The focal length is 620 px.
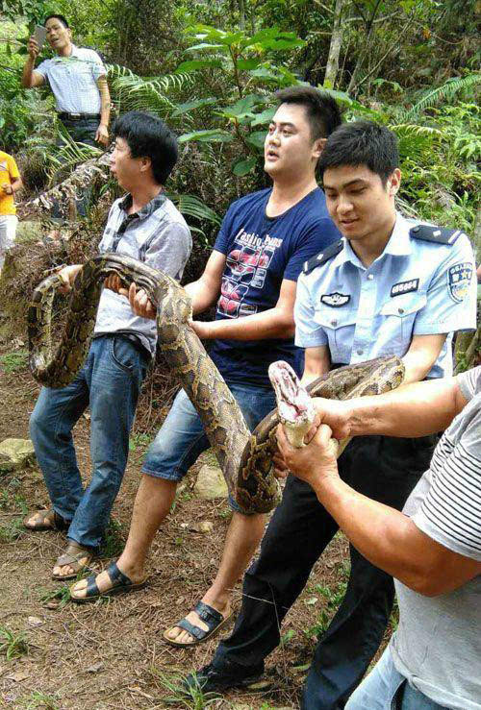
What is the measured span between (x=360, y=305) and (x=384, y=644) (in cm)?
219

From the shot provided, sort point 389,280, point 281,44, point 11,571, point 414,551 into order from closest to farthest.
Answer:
1. point 414,551
2. point 389,280
3. point 11,571
4. point 281,44

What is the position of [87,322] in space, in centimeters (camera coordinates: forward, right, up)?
(457, -114, 24)

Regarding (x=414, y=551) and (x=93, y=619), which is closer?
(x=414, y=551)

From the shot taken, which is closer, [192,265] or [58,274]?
[58,274]

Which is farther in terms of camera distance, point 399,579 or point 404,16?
point 404,16

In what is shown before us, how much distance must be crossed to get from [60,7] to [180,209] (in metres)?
9.57

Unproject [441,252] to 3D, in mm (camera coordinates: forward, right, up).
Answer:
(2789, 905, 465)

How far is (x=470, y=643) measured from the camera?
1684mm

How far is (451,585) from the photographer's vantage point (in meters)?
1.55

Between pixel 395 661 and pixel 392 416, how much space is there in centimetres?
79

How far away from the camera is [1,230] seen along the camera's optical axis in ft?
28.5

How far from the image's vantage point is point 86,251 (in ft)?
23.5

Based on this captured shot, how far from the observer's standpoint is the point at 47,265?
7.67 metres

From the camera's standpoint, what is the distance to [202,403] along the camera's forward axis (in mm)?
3646

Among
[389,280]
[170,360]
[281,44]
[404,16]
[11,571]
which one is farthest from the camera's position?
[404,16]

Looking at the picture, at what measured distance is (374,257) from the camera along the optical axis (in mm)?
2943

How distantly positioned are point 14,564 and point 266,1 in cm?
822

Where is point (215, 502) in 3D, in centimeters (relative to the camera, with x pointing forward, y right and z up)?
(541, -22, -130)

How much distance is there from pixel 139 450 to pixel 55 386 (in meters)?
1.77

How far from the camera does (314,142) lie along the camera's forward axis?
383 centimetres

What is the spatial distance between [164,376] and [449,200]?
137 inches

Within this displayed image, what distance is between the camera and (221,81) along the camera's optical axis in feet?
22.7
